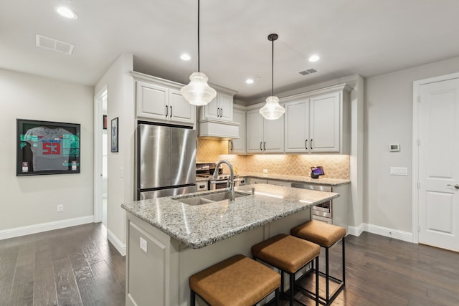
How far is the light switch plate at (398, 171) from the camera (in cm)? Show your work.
Opposite edges: (389, 170), (407, 171)
Actual size ~ 29.9 cm
Size in pixels = sqrt((407 - 389)**2 + (171 - 170)**2) = 18 px
Focal length ~ 220 px
Distance = focal length * actual size / size in pixels = 220 * 29.9 / 18 = 365.4 cm
